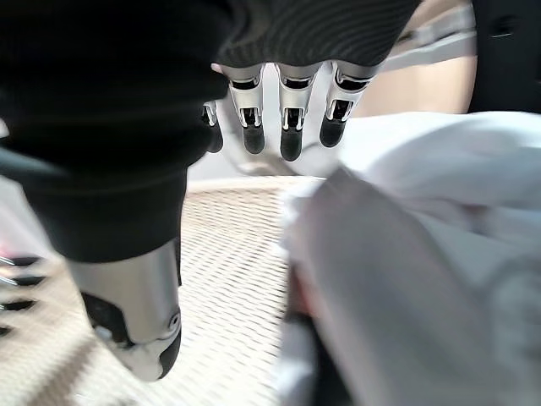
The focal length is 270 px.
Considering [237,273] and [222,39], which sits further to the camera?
[237,273]

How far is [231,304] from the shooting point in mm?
254

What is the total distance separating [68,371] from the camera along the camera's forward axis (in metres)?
0.261

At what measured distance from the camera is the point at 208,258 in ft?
1.055

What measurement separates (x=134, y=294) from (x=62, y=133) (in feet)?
0.147

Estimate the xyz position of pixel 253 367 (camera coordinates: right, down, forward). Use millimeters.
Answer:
(-3, 112, 197)

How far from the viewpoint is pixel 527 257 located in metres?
0.135

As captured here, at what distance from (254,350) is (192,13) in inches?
8.39

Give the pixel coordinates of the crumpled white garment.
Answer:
(423, 220)

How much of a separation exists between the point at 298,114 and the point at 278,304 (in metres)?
0.158

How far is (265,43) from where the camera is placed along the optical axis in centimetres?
6.9

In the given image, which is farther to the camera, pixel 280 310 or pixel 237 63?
pixel 280 310

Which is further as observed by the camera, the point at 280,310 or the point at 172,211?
the point at 280,310

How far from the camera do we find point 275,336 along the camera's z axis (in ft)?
0.693

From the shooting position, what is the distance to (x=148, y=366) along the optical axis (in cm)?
8.9

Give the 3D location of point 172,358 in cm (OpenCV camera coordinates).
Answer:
(-3.0, 5.1, 9.6)

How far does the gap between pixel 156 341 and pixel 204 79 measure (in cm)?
7.8

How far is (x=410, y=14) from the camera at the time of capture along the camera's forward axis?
0.222 ft
